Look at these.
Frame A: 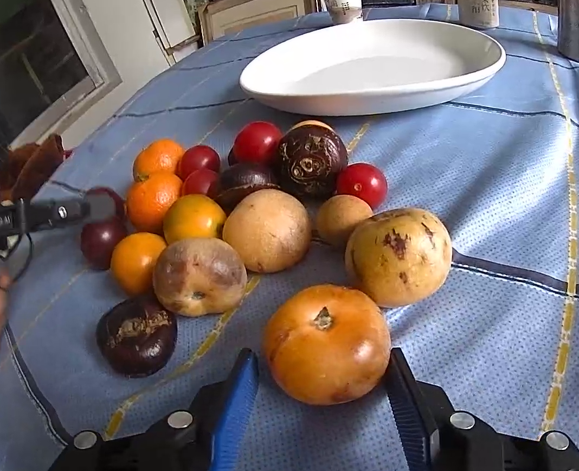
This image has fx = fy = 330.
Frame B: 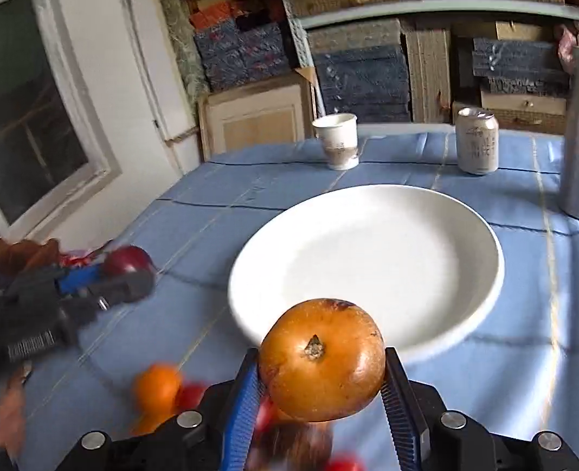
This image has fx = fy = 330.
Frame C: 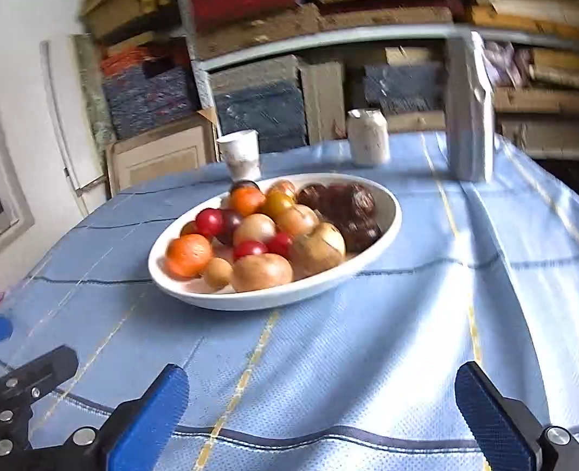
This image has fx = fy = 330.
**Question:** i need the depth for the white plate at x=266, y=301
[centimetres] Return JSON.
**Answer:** {"estimate_cm": 22.5}

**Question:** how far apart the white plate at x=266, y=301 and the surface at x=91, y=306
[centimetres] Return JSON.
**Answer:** {"estimate_cm": 23.8}

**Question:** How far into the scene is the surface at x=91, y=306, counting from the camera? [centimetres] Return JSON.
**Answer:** {"estimate_cm": 32.8}

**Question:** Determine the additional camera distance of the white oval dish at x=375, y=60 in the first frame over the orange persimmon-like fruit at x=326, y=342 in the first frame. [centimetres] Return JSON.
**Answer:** {"estimate_cm": 22.3}

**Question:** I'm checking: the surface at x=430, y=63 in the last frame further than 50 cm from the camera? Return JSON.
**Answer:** {"estimate": true}

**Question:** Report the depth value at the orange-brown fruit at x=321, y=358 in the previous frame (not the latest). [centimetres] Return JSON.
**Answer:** {"estimate_cm": 9.8}

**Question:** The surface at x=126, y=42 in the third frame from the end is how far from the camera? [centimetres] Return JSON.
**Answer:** {"estimate_cm": 120.5}

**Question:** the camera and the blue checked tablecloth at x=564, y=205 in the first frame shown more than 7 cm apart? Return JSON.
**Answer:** {"estimate": true}

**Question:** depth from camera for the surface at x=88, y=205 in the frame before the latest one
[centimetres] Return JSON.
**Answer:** {"estimate_cm": 124.8}

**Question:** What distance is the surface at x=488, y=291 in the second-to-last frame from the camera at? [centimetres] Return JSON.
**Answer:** {"estimate_cm": 21.9}

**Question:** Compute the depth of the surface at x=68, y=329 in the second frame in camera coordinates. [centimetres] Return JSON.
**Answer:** {"estimate_cm": 14.0}

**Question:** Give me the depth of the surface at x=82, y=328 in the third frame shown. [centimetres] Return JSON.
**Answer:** {"estimate_cm": 29.7}

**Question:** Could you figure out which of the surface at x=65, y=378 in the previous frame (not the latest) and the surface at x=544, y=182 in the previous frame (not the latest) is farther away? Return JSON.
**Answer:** {"estimate": "surface at x=544, y=182 in the previous frame (not the latest)"}

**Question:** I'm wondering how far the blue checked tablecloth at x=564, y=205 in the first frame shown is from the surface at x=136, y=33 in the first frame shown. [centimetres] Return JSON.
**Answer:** {"estimate_cm": 168.0}

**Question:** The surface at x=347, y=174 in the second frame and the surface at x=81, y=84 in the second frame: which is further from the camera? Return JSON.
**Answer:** {"estimate": "surface at x=81, y=84 in the second frame"}

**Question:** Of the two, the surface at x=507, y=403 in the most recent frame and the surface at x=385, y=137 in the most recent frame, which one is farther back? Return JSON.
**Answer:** {"estimate": "surface at x=385, y=137 in the most recent frame"}

